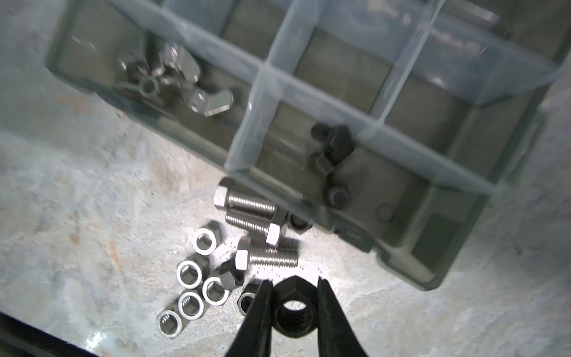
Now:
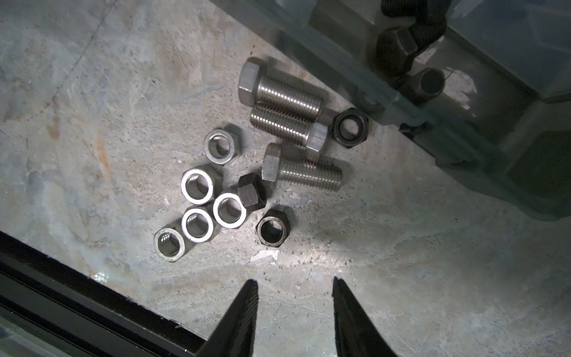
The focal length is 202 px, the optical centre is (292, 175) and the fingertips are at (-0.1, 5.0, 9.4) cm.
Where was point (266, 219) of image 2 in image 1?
[244, 295]
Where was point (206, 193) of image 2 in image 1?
[196, 278]
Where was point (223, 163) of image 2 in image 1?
[208, 254]
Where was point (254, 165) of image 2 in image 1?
[232, 250]
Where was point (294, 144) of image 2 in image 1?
[259, 235]
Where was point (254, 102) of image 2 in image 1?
[227, 208]
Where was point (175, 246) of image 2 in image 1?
[174, 323]
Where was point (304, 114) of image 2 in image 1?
[265, 213]
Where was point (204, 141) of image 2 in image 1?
[192, 236]
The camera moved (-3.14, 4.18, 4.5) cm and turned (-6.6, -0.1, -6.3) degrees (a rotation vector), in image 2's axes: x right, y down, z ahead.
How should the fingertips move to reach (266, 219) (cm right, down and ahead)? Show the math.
Same point in image 1: (244, 295)
Lens distortion: small, but non-square pixels can throw off triangulation
Depth by eye ≈ 13.2 cm
Right of the camera ≈ -1.7 cm
Down from the camera ≈ 2.7 cm
From the fingertips = (right, down, depth) - fingertips = (-1.7, 2.7, 13.2) - (-0.1, 5.0, 9.4) = (-1.6, -2.3, 3.8) cm
Would closing now pinch that exact spot? no
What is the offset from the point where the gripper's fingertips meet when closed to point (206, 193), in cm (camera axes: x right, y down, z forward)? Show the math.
Same point in image 1: (196, 278)
Lens distortion: small, but non-square pixels can throw off triangulation
Depth by eye ≈ 13.8 cm
Right of the camera = (x - centre x) * depth / focal length = (206 - 292) * 13.8 / 202 = -5.9 cm
Down from the camera = (y - centre y) * depth / focal length = (193 - 175) * 13.8 / 202 = 1.2 cm
From the fingertips = (right, down, depth) - fingertips = (-5.9, 1.2, 13.8) - (-0.1, 5.0, 9.4) = (-5.8, -3.8, 4.4) cm
Would closing now pinch that exact spot? no
